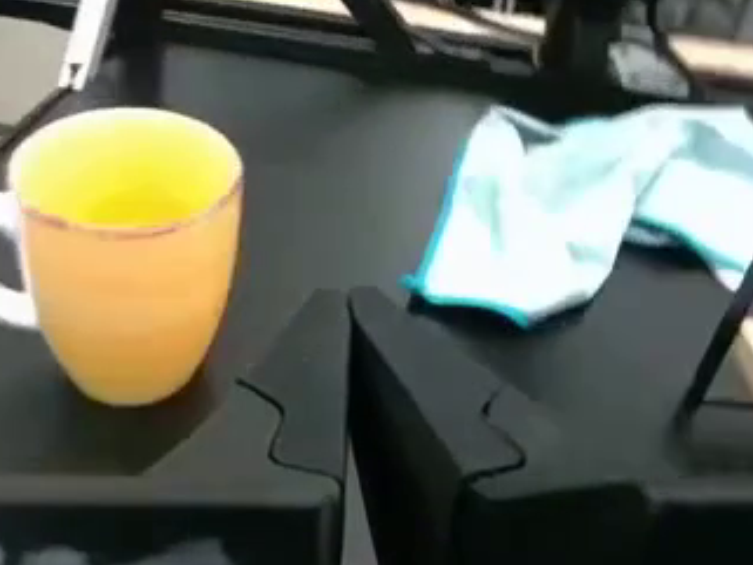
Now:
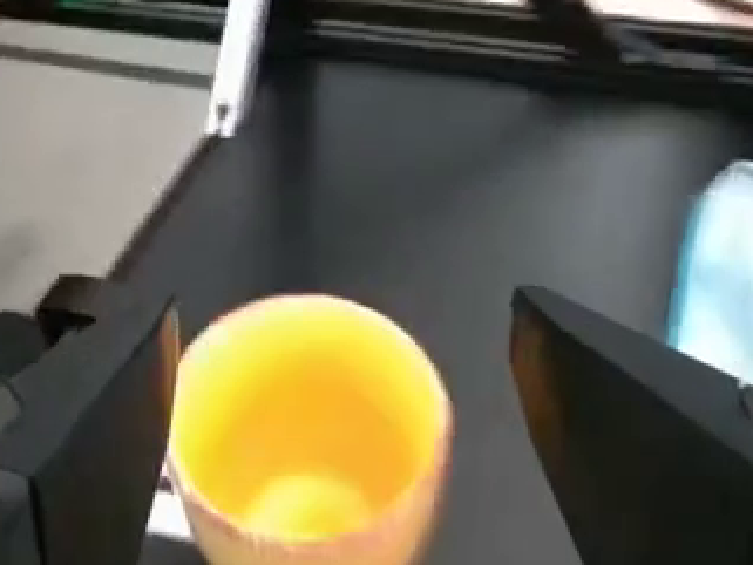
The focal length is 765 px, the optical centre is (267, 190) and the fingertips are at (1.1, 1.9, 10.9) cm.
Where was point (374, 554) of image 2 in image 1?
[178, 250]
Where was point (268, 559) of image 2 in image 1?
[91, 244]
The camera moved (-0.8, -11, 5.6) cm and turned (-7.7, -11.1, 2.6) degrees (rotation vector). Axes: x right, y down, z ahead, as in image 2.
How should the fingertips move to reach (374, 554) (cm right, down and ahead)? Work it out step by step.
In image 1: (178, 250)
Lens distortion: small
With the camera's turn undone = (178, 250) rotated by (7.7, 11.1, -2.6) degrees = (327, 147)
Shift in y = 147 - 554 = -407 px
Pixels from centre = 147 - 190 = -43 px
Depth = (focal length * move down - pixels from centre * move ahead) / shift = (765 * (-11) - (-43) * 5.6) / (-407) = (-8415 - (-240.8)) / (-407) = -8174.2 / (-407) = 20.1 cm
Right of the camera = (x - centre x) * depth / focal length = (374 - 267) * 20.1 / 765 = 2.8 cm
Down from the camera = (y - centre y) * depth / focal length = (554 - 190) * 20.1 / 765 = 9.6 cm
Offset = (right, down, depth) - fingertips = (2.8, 9.6, 20.1) - (1.1, 1.9, 10.9) = (1.7, 7.7, 9.2) cm
Between the fingers? no
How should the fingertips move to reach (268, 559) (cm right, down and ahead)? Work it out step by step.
In image 1: (91, 244)
Lens distortion: small
With the camera's turn undone = (91, 244) rotated by (7.7, 11.1, -2.6) degrees = (243, 145)
Shift in y = 145 - 559 = -414 px
Pixels from centre = 145 - 190 = -45 px
Depth = (focal length * move down - pixels from centre * move ahead) / shift = (765 * (-11) - (-45) * 5.6) / (-414) = (-8415 - (-252)) / (-414) = -8163 / (-414) = 19.7 cm
Right of the camera = (x - centre x) * depth / focal length = (268 - 267) * 19.7 / 765 = 0.0 cm
Down from the camera = (y - centre y) * depth / focal length = (559 - 190) * 19.7 / 765 = 9.5 cm
Offset = (right, down, depth) - fingertips = (0.0, 9.5, 19.7) - (1.1, 1.9, 10.9) = (-1.1, 7.6, 8.8) cm
Between the fingers? no
